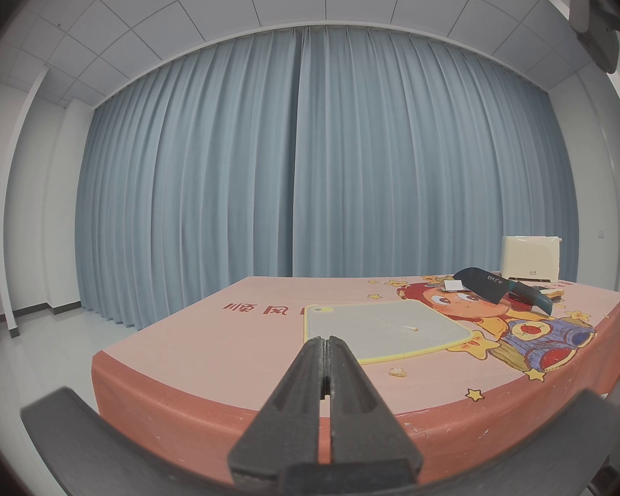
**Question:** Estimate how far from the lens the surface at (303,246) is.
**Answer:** 116.1 cm.

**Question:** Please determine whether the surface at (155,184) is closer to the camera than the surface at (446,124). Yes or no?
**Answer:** No.

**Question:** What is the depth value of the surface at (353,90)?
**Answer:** 109.1 cm.

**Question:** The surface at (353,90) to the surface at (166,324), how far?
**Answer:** 162.5 cm.

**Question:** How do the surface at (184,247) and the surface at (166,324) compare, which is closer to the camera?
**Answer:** The surface at (166,324).

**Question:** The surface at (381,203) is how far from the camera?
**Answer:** 111.4 cm.

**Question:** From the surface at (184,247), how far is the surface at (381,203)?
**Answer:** 143.7 cm.

